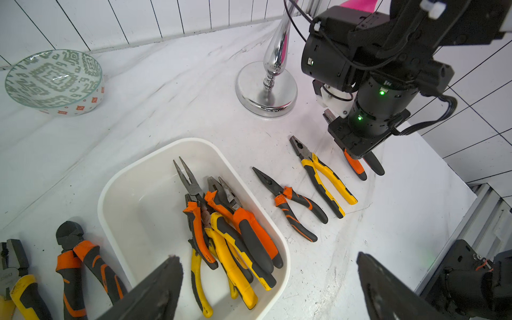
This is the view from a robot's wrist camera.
Question: Locate the storage box located at (191, 142) first; is the stubby cutter located at (80, 260) on its left or right side in the image? Format: JSON
Answer: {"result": "left"}

Question: Judging by the image, which way, down or up, should the stubby cutter located at (80, 260) go to reach the storage box located at (191, 142)? Format: JSON
Answer: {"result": "up"}

